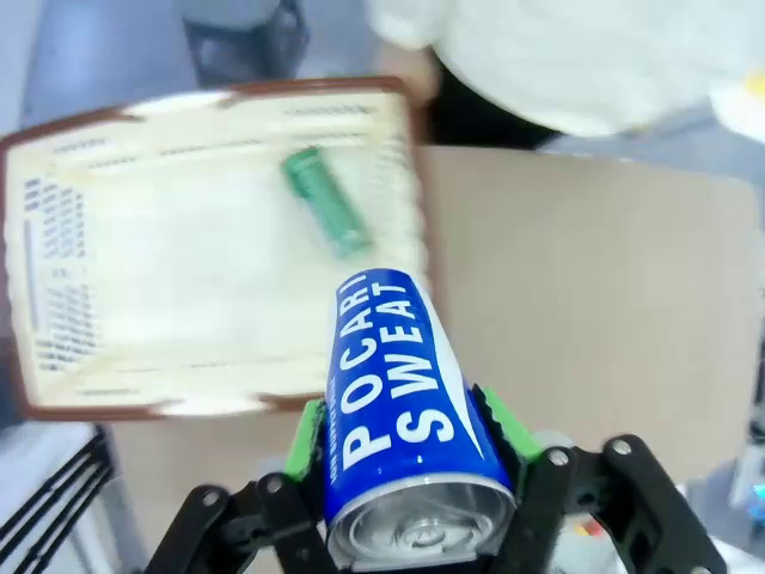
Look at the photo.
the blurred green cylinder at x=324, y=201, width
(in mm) 41 millimetres
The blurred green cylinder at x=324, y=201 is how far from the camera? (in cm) 46.0 centimetres
